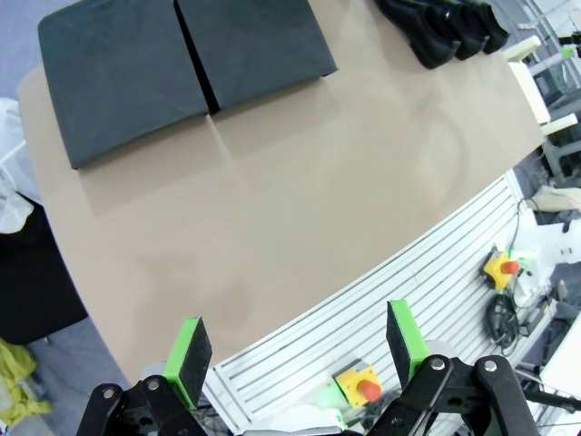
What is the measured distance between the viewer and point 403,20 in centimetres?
59.9

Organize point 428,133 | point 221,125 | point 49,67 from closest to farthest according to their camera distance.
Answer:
point 49,67, point 221,125, point 428,133

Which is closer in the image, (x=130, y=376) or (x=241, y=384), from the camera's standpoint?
(x=130, y=376)

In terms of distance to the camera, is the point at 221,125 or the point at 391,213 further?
the point at 391,213

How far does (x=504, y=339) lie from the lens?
757 mm

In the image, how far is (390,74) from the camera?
0.615 m

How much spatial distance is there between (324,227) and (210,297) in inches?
8.36

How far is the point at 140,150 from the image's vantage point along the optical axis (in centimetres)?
46.2

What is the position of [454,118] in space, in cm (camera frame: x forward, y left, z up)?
(65.4, -35.9, 23.7)

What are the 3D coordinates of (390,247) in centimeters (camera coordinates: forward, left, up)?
(56.5, -17.0, -4.1)

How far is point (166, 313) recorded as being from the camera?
1.470 feet

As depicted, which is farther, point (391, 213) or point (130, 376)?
point (391, 213)

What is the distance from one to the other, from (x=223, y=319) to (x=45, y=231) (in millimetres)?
786

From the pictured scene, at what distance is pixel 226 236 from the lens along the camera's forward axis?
1.598 feet

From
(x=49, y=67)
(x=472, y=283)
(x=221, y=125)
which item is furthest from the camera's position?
(x=472, y=283)

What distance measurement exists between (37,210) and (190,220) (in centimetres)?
75.6

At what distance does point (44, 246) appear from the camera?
32.07 inches

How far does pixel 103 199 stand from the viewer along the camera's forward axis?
43.8 centimetres

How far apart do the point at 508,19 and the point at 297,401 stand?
360.1 cm

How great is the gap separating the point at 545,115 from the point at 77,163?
169.4 cm

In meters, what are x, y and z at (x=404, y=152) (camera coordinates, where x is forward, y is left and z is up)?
(0.599, -0.211, 0.138)

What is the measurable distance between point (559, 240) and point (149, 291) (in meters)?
0.935

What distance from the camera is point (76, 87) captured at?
36.0 cm
